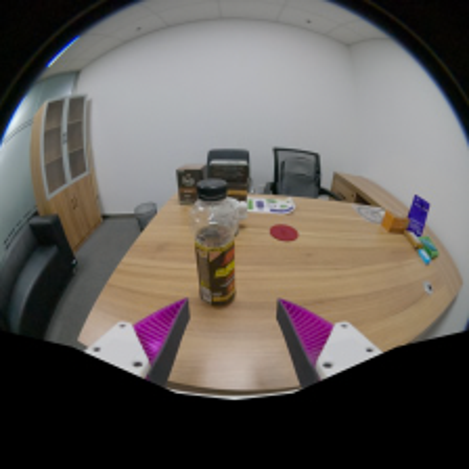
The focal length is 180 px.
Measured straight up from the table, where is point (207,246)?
roughly 14.1 centimeters
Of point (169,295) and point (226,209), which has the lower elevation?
point (169,295)
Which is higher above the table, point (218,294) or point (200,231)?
point (200,231)
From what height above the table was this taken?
roughly 30.0 centimeters
